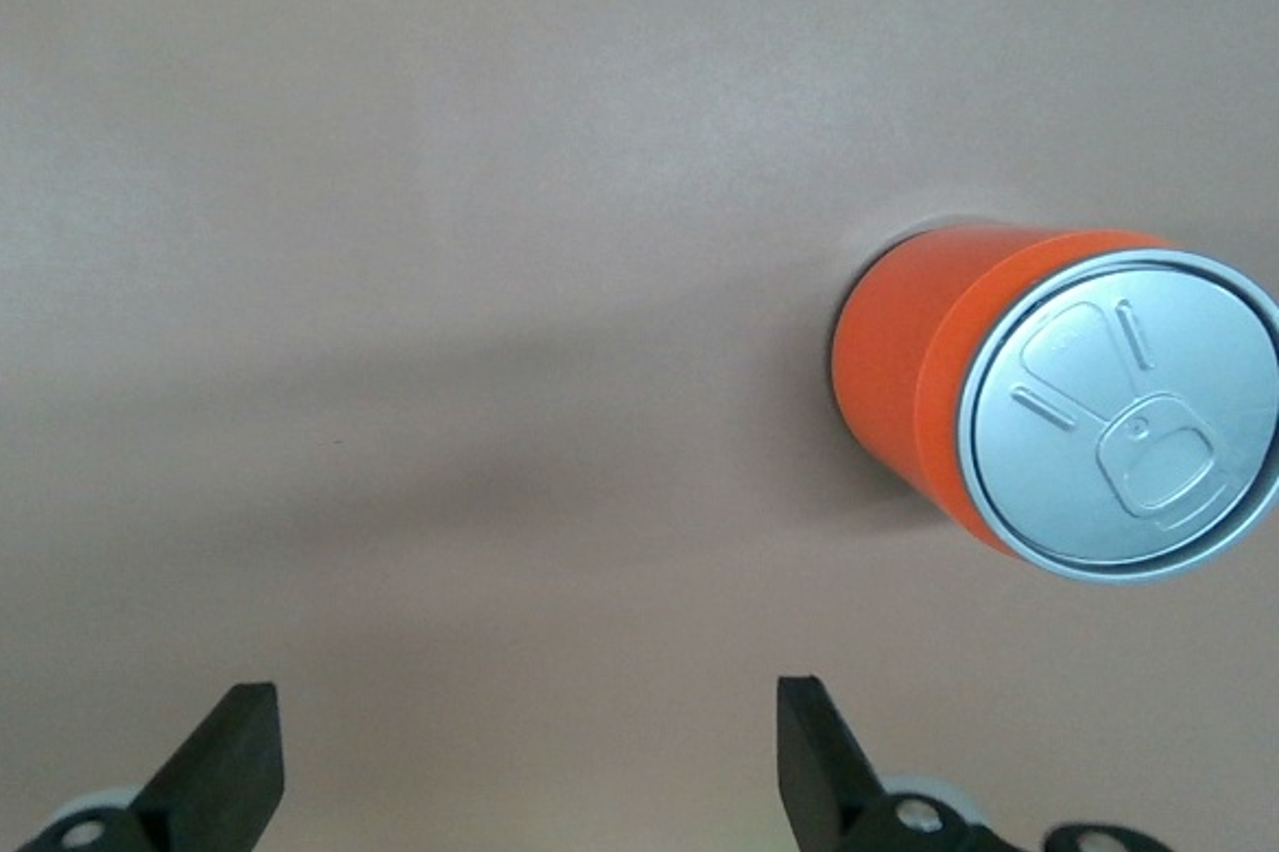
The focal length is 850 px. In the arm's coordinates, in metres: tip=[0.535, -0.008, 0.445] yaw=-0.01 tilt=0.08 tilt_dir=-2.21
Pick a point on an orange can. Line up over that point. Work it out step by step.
Orange can: pixel (1024, 370)
Spot straight below the gripper: (595, 352)
Error right in the picture: about 0.210 m
Error up in the picture: about 0.021 m, after correcting for the viewing angle (in raw pixels, the point is below the landing spot)
Picture right, in the arm's axes = (cos(yaw), sin(yaw)) = (cos(-0.01), sin(-0.01)) = (1.000, -0.010)
Picture up, in the arm's axes = (-sin(yaw), cos(yaw)) = (0.010, 1.000)
Move = error right * picture right + error up * picture up = 0.210 * (1.000, -0.010) + 0.021 * (0.010, 1.000) = (0.210, 0.019) m
Goal = tip + move = (0.535, -0.008) + (0.210, 0.019) = (0.745, 0.011) m
Length of the move = sqrt(0.210^2 + 0.019^2) = 0.211 m
Lined up to begin with (within 0.02 m)? 0.211 >= 0.02, so no
